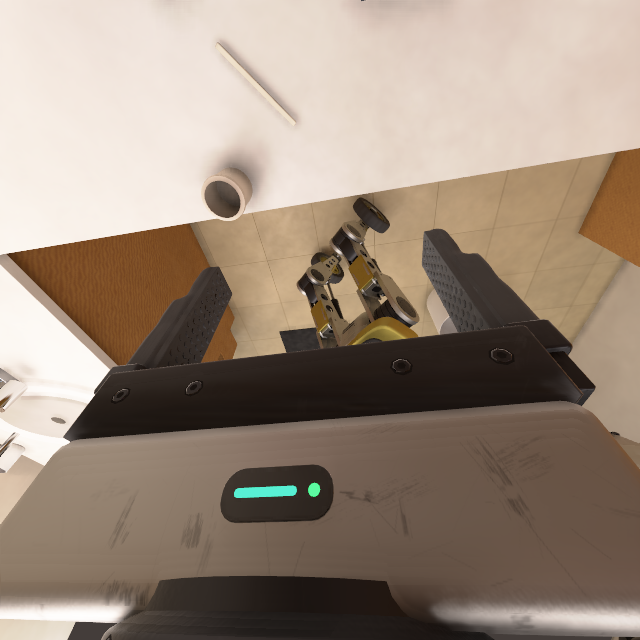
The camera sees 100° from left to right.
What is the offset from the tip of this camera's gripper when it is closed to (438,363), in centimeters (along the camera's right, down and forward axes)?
(2.6, 4.0, -9.1)

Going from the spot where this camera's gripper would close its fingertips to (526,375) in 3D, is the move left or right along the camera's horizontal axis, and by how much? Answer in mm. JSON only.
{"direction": "right", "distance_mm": 41}

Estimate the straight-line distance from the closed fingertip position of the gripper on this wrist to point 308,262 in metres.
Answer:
1.50

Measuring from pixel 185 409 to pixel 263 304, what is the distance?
1.80 meters

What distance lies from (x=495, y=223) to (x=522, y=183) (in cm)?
20.4

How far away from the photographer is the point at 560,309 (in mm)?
1814

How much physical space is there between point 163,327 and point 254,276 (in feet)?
5.36

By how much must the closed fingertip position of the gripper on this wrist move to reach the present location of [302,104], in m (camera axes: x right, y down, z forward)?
(-0.027, -0.310, 0.274)

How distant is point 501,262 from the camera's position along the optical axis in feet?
5.23

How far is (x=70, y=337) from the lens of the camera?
0.77 m

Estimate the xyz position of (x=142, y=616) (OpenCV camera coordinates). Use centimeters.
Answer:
(-2.4, 3.9, 3.6)

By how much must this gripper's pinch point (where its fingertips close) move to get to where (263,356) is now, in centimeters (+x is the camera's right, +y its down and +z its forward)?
(-1.5, 4.0, -7.9)

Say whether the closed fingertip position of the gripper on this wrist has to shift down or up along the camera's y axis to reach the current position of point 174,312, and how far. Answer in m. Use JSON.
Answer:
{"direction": "down", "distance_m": 0.027}

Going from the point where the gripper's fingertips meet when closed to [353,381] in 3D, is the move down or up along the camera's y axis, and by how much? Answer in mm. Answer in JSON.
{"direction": "down", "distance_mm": 44}

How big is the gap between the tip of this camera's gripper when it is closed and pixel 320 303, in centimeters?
88.5

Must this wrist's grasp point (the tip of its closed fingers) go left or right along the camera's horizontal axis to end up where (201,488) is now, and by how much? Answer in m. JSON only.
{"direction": "left", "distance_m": 0.021}

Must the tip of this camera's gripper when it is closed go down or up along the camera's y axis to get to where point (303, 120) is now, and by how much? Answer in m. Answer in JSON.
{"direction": "up", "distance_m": 0.295}

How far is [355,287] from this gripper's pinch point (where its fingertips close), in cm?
160.3

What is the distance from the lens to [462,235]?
1491 mm

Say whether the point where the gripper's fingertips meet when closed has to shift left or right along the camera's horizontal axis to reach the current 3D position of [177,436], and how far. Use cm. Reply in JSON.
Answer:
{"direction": "left", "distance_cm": 3.0}
